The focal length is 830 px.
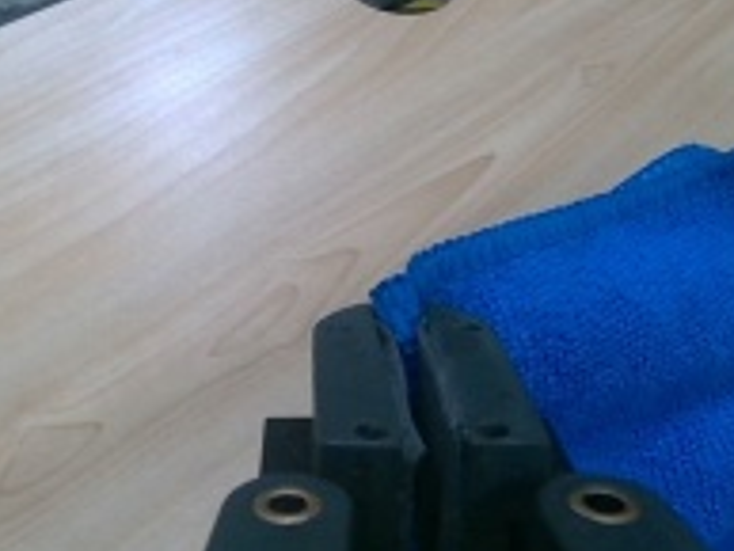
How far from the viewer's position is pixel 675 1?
0.39m

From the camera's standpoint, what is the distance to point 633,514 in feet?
0.22

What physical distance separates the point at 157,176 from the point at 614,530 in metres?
0.25

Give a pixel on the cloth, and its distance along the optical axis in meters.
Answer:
(686, 309), 0.143 meters

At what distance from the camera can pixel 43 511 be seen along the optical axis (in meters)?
0.20

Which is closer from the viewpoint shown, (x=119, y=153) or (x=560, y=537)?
(x=560, y=537)

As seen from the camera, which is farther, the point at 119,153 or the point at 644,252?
the point at 119,153

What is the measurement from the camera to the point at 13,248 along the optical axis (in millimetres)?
259

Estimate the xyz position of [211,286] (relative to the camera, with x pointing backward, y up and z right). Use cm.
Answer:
(-25.6, -0.4, -4.9)

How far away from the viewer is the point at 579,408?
0.13 meters

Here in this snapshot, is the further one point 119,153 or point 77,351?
point 119,153

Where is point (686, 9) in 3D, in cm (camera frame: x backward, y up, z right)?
(-39.1, 12.0, 14.4)

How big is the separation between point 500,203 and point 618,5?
0.497 ft

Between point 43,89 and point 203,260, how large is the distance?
0.11 m

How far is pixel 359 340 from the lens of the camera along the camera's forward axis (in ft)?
0.33

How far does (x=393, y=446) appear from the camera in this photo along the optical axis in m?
0.08

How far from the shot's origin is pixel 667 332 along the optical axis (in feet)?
0.46

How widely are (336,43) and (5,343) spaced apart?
0.617 feet
